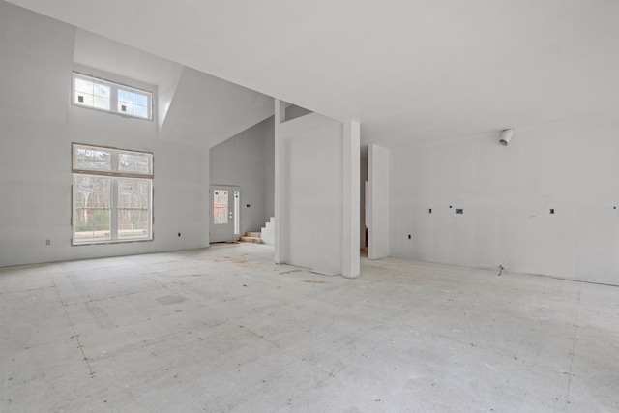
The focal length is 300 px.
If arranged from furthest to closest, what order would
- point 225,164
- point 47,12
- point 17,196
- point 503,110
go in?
point 225,164
point 17,196
point 503,110
point 47,12

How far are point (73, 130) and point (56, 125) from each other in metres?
0.30

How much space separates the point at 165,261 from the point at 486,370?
21.2 feet

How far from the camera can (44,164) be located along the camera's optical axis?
21.5 ft

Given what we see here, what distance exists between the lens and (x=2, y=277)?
519 centimetres

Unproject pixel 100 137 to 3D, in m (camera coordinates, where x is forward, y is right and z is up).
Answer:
(7.33, -5.16, 1.69)

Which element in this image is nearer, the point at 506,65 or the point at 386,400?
the point at 386,400

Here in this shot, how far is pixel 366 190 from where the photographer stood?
9.30 metres

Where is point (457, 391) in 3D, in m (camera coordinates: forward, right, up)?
(2.03, 1.01, -1.26)

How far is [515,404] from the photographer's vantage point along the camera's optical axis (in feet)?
6.21

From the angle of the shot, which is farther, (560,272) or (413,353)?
(560,272)

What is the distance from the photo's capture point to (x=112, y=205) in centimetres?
761

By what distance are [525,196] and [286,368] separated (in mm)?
5600

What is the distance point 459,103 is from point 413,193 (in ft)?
10.4

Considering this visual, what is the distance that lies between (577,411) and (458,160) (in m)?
5.45

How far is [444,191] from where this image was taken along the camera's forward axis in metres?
6.77

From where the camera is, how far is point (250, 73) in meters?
3.47

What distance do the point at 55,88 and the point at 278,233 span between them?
5382 mm

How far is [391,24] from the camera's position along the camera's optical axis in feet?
8.49

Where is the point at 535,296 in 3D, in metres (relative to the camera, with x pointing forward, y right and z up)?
(4.21, 3.20, -1.27)

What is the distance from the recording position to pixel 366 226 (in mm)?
9867

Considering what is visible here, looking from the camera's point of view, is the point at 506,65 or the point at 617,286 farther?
the point at 617,286

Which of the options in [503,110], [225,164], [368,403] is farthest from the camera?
[225,164]
